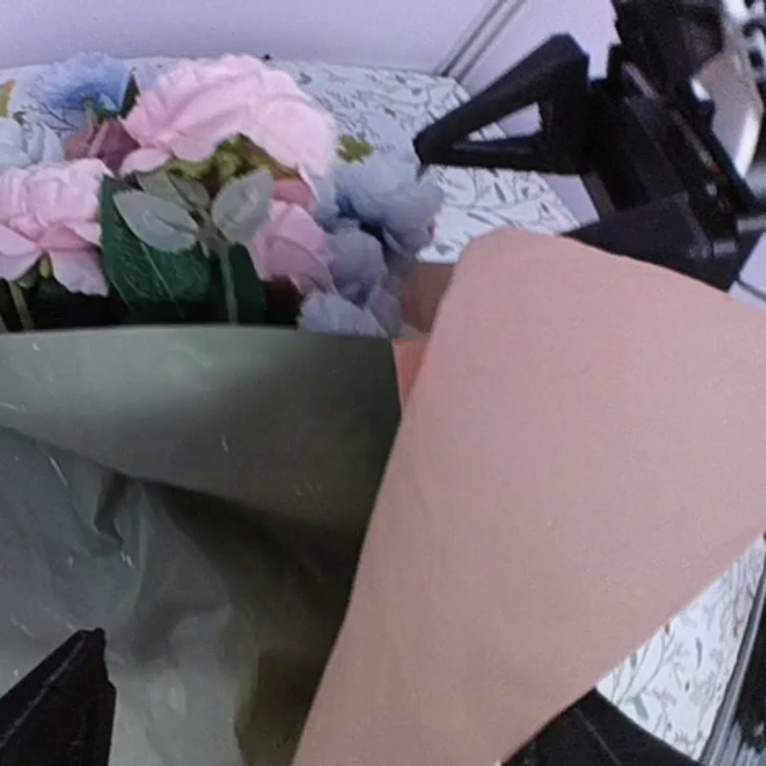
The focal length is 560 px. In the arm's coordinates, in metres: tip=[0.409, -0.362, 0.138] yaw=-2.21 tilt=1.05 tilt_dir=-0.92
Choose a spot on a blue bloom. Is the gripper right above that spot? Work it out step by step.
Blue bloom: at (90, 77)
Spot straight below the gripper: (206, 669)
Gap right in the picture ≈ -0.101 m
Gap up in the picture ≈ 0.315 m
Picture right, in the arm's axes = (cos(yaw), sin(yaw)) = (cos(-2.21), sin(-2.21)) = (-0.597, -0.803)
Picture up, in the arm's axes = (-sin(yaw), cos(yaw)) = (0.803, -0.597)
Move = gap right × picture right + gap up × picture up = -0.101 × (-0.597, -0.803) + 0.315 × (0.803, -0.597) = (0.313, -0.107) m
New position = tip + move = (0.409, -0.362) + (0.313, -0.107) = (0.722, -0.469) m
Length of the move = √(0.313² + (-0.107)²) = 0.331 m
Lined up (within 0.02 m)? 0.331 ≥ 0.02, so no
